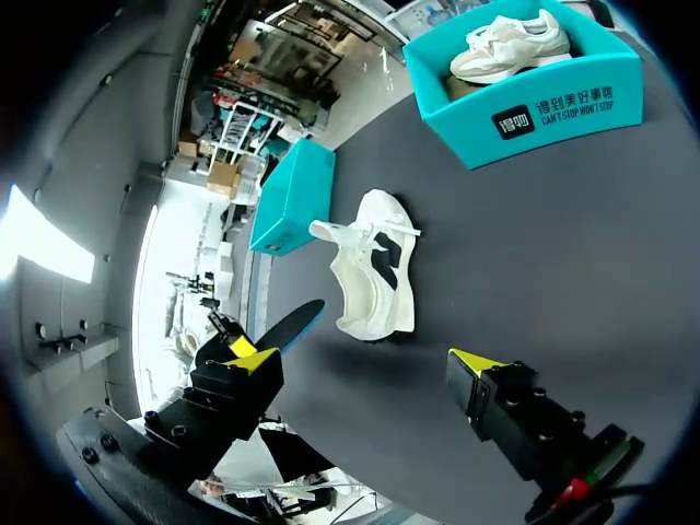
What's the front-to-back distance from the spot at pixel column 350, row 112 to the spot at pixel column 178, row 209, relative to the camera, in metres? 0.9
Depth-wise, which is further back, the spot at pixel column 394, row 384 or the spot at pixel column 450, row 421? spot at pixel column 394, row 384
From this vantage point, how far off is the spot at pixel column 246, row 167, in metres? 2.5
